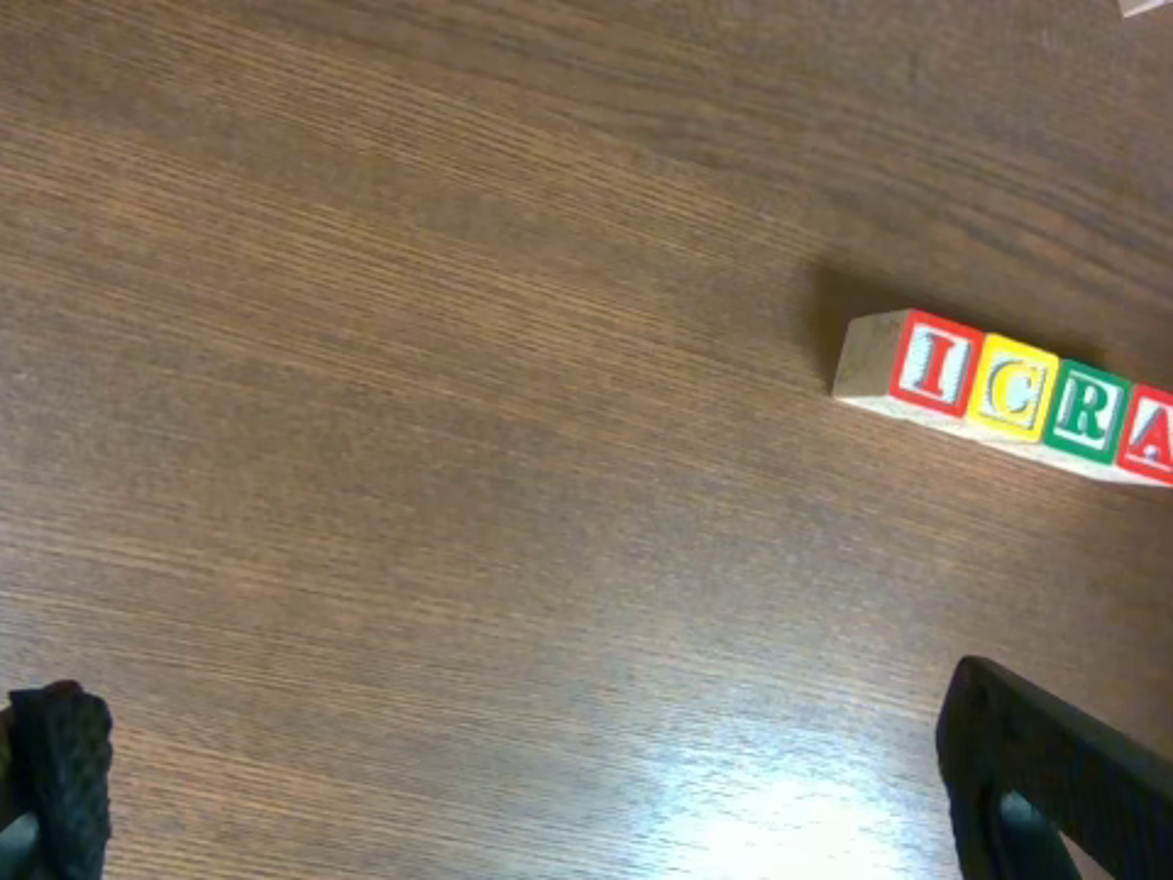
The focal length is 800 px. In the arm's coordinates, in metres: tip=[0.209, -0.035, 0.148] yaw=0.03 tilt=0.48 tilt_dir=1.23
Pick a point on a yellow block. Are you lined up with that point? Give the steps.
Yellow block: pixel (1017, 367)
Going straight down, the gripper lands at: (402, 540)
Error right in the picture ≈ 0.199 m
Error up in the picture ≈ 0.057 m
Picture right, in the arm's axes = (cos(yaw), sin(yaw)) = (cos(0.03), sin(0.03)) = (1.000, 0.030)
Picture up, in the arm's axes = (-sin(yaw), cos(yaw)) = (-0.030, 1.000)
Move = error right * picture right + error up * picture up = 0.199 * (1.000, 0.030) + 0.057 * (-0.030, 1.000) = (0.197, 0.063) m
Target = tip + move = (0.209, -0.035) + (0.197, 0.063) = (0.406, 0.028) m
Length of the move = sqrt(0.197^2 + 0.063^2) = 0.207 m
Lined up (within 0.02 m)? 0.207 >= 0.02, so no
